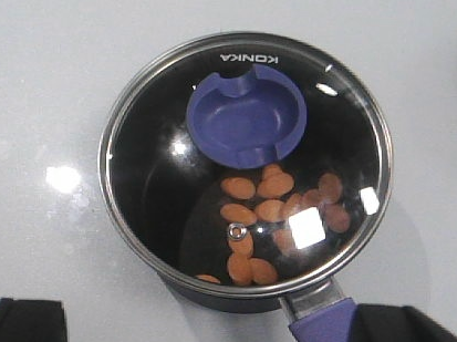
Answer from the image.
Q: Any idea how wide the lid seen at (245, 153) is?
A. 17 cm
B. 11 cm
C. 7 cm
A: A. 17 cm
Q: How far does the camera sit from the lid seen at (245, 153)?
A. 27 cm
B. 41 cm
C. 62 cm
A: A. 27 cm
